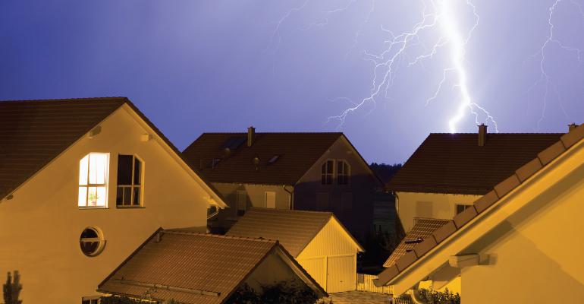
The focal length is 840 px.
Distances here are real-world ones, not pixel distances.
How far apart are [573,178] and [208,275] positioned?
16.3 meters

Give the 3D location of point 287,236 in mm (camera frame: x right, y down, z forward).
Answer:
(-178, 3600, 35688)

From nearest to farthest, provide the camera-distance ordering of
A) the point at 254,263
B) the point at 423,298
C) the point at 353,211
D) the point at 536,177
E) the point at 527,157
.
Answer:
the point at 536,177, the point at 423,298, the point at 254,263, the point at 527,157, the point at 353,211

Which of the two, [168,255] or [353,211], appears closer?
[168,255]

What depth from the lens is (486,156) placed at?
4841 centimetres

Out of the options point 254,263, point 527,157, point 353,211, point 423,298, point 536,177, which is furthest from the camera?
point 353,211

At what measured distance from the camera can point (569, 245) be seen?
7477 millimetres

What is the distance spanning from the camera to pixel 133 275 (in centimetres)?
2473

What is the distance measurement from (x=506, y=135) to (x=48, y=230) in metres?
32.6

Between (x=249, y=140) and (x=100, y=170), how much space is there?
3356 centimetres

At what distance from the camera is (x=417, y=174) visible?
4884 cm

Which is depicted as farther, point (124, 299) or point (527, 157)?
point (527, 157)

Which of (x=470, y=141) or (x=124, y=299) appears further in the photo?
(x=470, y=141)

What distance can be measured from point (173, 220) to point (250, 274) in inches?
259

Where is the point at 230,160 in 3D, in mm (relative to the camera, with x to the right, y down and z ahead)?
(-4238, 598, 57469)

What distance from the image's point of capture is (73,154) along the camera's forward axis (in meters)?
24.8

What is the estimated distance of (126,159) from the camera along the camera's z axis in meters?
26.5

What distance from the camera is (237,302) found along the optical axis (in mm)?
21547

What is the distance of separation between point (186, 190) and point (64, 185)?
505cm

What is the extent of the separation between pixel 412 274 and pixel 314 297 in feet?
50.4

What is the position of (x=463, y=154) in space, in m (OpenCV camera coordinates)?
(10.11, 0.16, 49.34)

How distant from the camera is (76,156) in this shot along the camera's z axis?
24828 millimetres

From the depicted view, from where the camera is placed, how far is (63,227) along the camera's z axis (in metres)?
24.4
